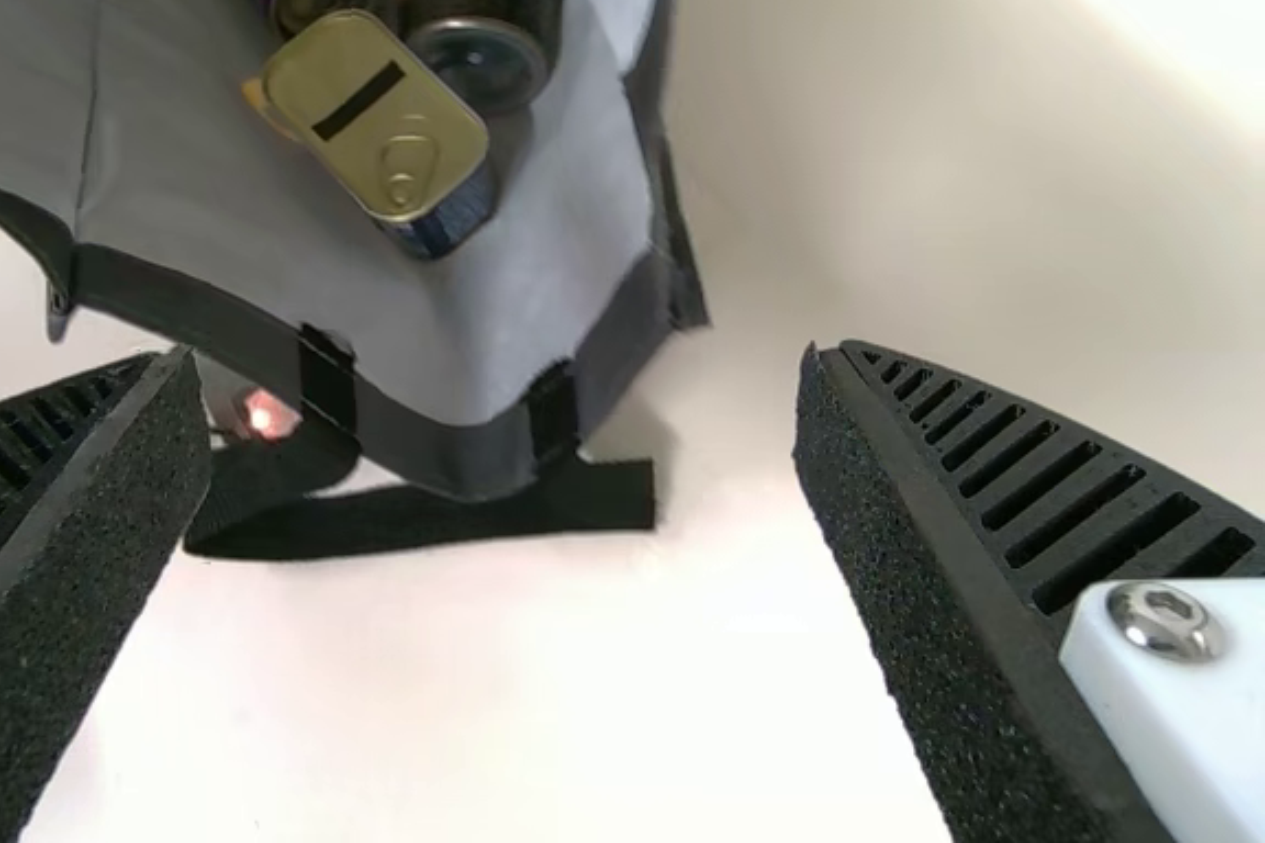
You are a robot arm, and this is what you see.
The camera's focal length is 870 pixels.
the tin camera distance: 33.8 centimetres
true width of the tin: 5.6 centimetres
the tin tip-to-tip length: 11.0 centimetres
